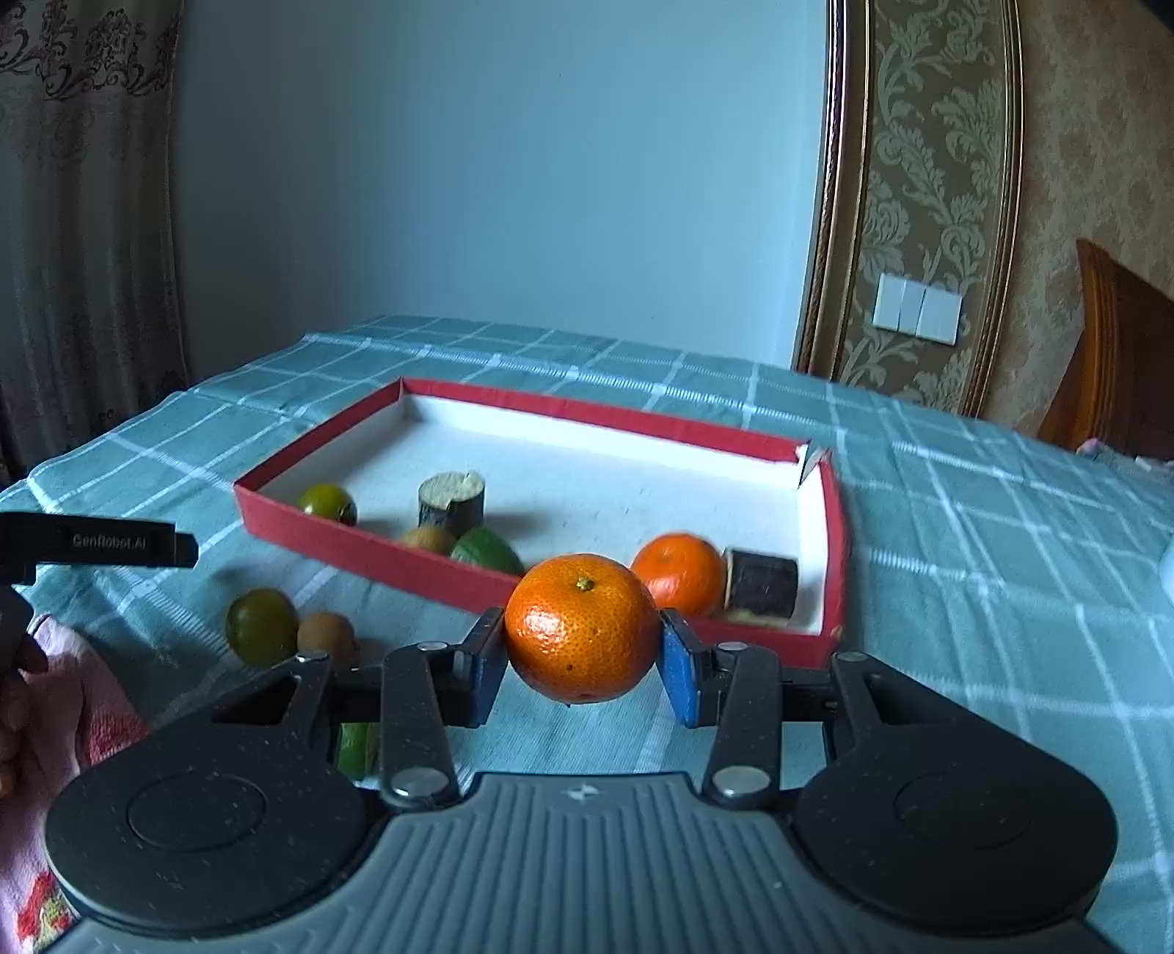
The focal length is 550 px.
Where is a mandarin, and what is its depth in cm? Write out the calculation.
Pixel: (580, 617)
Opposite edges: (506, 637), (659, 619)
Span in pixels = √((659 - 506)² + (637 - 619)²) = 154 px
Physical span ≈ 3.4 cm
Distance = focal length × physical span / span in pixels = 550 × 3.4 / 154 = 12.1 cm
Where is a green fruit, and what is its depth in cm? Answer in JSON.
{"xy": [263, 617], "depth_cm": 19.3}
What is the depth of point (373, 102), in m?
0.735
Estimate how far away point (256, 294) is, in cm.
90.4
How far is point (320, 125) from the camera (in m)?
0.752
